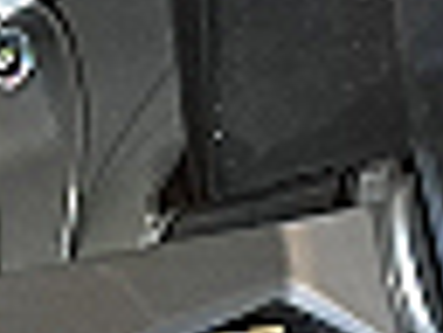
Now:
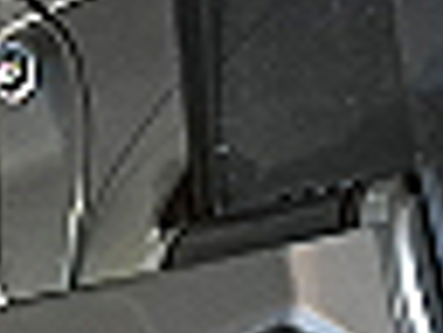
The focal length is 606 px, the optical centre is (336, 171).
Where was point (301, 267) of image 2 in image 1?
[295, 244]
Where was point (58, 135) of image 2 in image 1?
[52, 121]
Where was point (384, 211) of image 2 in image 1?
[378, 191]
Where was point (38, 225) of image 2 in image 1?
[32, 211]
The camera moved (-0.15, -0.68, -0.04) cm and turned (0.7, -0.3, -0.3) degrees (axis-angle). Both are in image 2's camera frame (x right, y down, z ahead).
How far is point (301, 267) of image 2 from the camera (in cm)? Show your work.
In image 1: (295, 244)
Lens distortion: small
Corrected for the turn = (295, 244) rotated by (-0.7, 0.3, 0.3) degrees = (298, 251)
Parallax in y = 251 - 267 = -16 px
Pixels from centre = 251 - 171 = 80 px
Depth = (focal length · move down - pixels from centre · move ahead) / parallax = (606 · (-0.68) - 80 · (-0.04)) / (-16) = (-412.08 - (-3.2)) / (-16) = -408.88 / (-16) = 25.6 cm
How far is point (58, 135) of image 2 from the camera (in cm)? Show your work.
In image 1: (52, 121)
Lens distortion: small
Corrected for the turn = (52, 121) rotated by (-0.7, 0.3, 0.3) degrees = (56, 127)
Parallax in y = 127 - 135 = -8 px, too small to triangulate
Depth ≈ 54.8 cm
